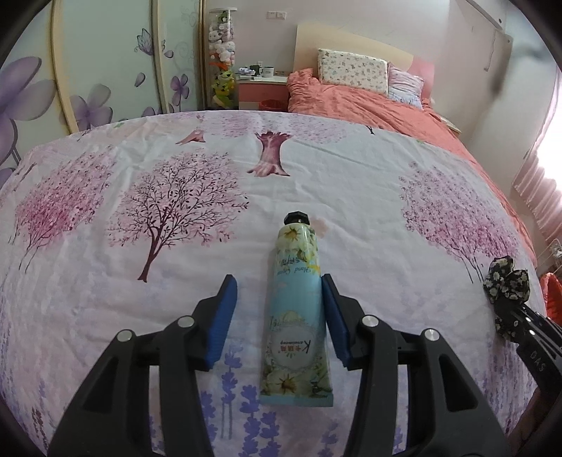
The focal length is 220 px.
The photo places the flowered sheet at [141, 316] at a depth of 104 mm.
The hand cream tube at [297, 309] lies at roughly 99 mm from the camera.
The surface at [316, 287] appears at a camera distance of 108 mm.
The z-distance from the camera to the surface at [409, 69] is 1390 mm.
